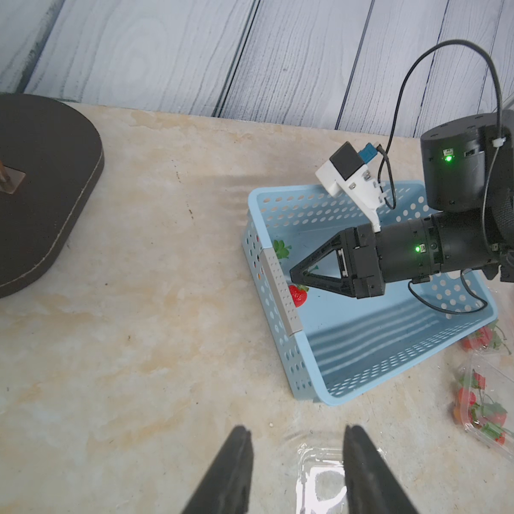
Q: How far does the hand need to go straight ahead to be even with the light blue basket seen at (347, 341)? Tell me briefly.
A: Around 0.215 meters forward.
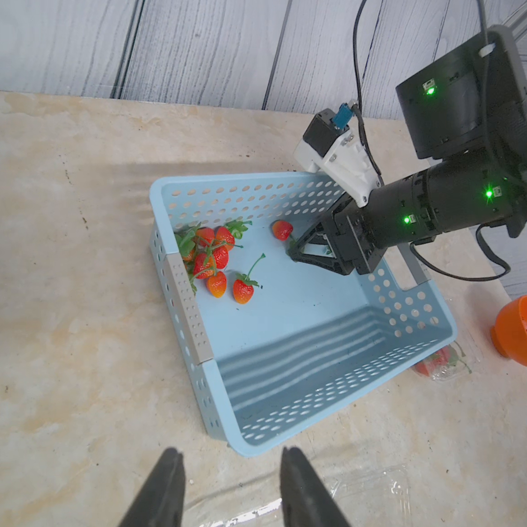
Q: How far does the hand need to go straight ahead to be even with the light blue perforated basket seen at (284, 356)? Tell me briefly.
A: Around 0.192 meters forward.
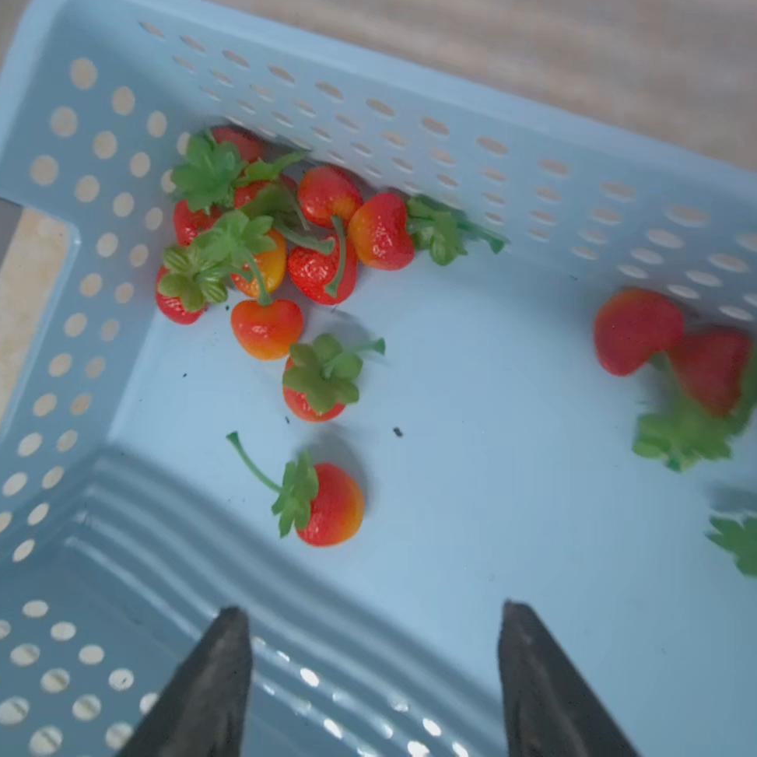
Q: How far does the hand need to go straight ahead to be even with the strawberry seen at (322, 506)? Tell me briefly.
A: Around 0.073 meters forward.
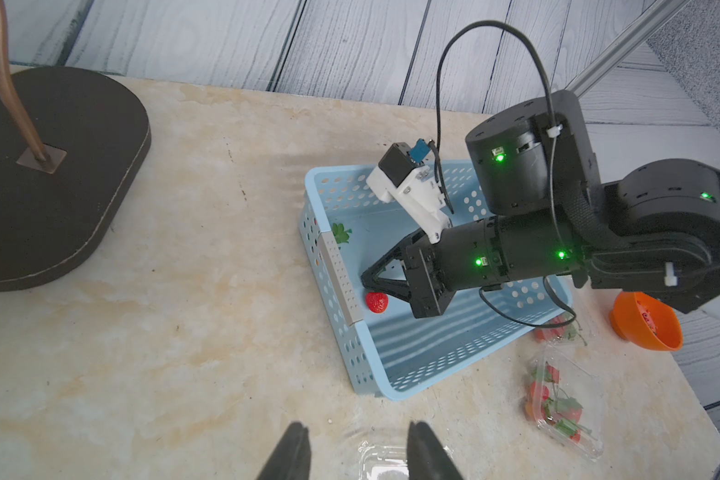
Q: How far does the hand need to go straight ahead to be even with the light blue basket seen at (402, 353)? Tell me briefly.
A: Around 0.193 meters forward.
